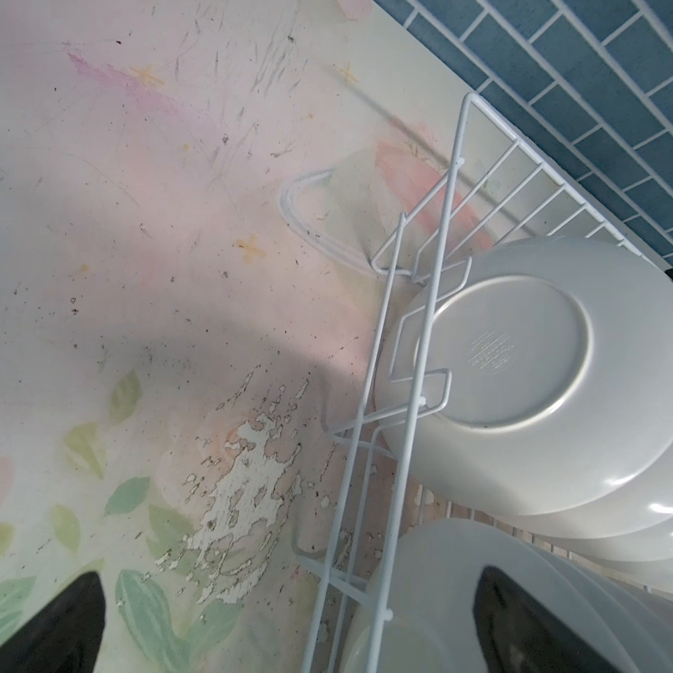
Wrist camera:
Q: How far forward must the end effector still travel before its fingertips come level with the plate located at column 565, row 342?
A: The plate located at column 565, row 342 is 13.5 cm ahead.
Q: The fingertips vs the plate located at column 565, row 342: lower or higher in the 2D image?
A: In the 2D image, the fingertips appear lower than the plate located at column 565, row 342.
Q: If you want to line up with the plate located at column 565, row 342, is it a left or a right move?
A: Right, judging by the image.
